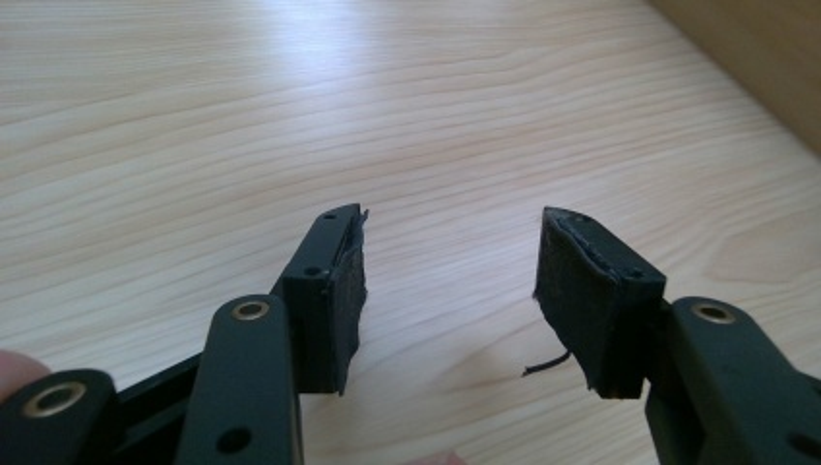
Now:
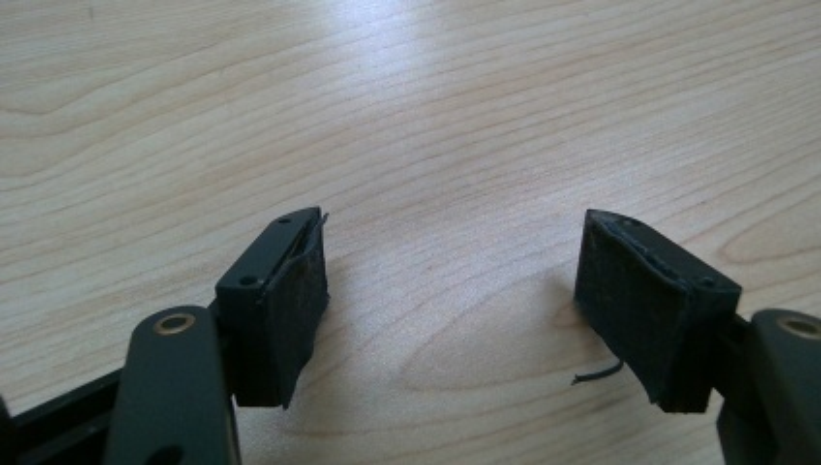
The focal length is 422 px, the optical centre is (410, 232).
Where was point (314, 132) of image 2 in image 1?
[229, 191]
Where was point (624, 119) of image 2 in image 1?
[514, 198]
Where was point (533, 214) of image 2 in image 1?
[428, 282]
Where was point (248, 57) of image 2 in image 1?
[169, 109]
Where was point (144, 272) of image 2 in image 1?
[27, 329]
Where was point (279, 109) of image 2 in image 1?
[195, 165]
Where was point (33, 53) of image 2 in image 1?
out of view
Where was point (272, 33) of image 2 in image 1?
[195, 88]
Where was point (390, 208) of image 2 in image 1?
hidden
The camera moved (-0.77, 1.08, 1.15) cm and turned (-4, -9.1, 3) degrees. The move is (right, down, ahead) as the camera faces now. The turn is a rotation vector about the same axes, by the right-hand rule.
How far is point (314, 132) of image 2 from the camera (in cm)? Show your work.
Match in image 1: (229, 191)
Lens distortion: small
Without the rotation = (229, 191) rotated by (4, 9.1, -3) degrees = (300, 171)
Disparity in y = 171 - 132 = 39 px
Pixels from centre = 171 - 232 = -61 px
Depth = (focal length × move down - pixels from centre × move ahead) / disparity = (422 × 1.08 - (-61) × 1.15) / 39 = (455.76 - (-70.15)) / 39 = 525.91 / 39 = 13.5 cm
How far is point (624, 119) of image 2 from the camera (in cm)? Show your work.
Match in image 1: (514, 198)
Lens distortion: small
Without the rotation = (514, 198) rotated by (4, 9.1, -3) degrees = (587, 158)
Disparity in y = 158 - 119 = 39 px
Pixels from centre = 158 - 232 = -74 px
Depth = (focal length × move down - pixels from centre × move ahead) / disparity = (422 × 1.08 - (-74) × 1.15) / 39 = (455.76 - (-85.1)) / 39 = 540.86 / 39 = 13.9 cm
